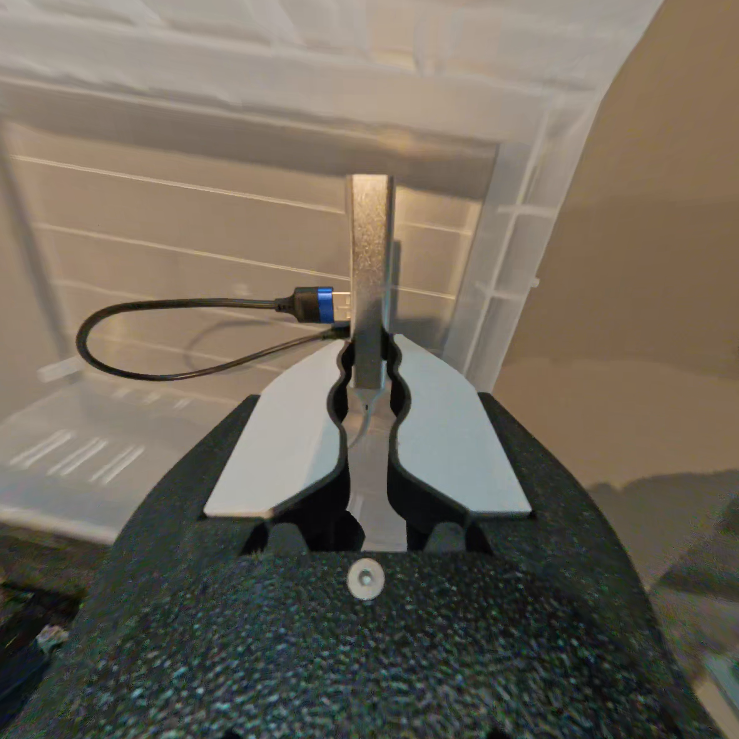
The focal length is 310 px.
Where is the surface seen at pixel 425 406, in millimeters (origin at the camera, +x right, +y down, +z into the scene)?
(16, 11, 89)

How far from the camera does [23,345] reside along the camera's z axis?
0.226 metres

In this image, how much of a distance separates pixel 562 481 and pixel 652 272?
0.161m

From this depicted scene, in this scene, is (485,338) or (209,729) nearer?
(209,729)

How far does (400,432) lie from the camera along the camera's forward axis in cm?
8.0

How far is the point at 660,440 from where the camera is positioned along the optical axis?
0.667 feet

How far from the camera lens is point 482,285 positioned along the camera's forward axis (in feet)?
0.470

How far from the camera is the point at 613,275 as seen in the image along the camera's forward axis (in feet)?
0.544

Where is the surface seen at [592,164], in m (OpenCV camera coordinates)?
(0.105, -0.097, 0.147)

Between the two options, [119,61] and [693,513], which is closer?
[119,61]

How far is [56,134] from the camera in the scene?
0.167 m

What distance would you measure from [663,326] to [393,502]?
0.639 feet

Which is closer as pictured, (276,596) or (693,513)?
(276,596)

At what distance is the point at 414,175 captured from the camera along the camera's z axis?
0.156m

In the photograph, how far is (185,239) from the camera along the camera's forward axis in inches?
7.19

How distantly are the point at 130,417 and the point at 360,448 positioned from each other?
0.521ft

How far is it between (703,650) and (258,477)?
8.242 feet
